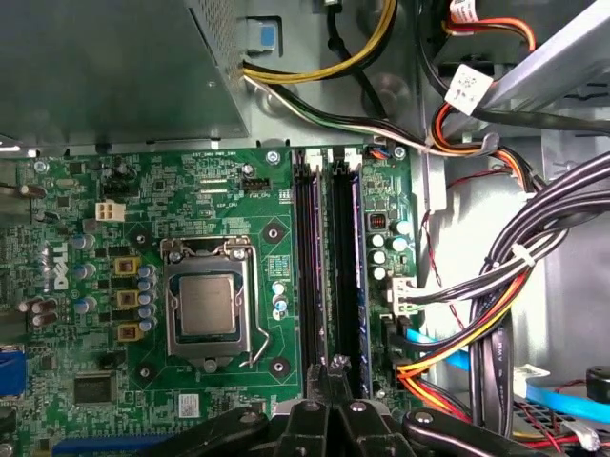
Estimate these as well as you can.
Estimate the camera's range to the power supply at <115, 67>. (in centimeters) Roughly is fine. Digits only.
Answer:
13
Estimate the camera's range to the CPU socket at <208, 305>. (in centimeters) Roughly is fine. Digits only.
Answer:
21
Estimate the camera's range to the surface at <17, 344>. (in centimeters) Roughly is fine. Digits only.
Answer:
21
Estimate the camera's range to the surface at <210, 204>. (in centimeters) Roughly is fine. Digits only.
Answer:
22
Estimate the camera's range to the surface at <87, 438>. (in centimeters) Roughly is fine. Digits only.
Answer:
21
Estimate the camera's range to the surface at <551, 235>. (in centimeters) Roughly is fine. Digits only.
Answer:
16
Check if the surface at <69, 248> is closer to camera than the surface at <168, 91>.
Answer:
no
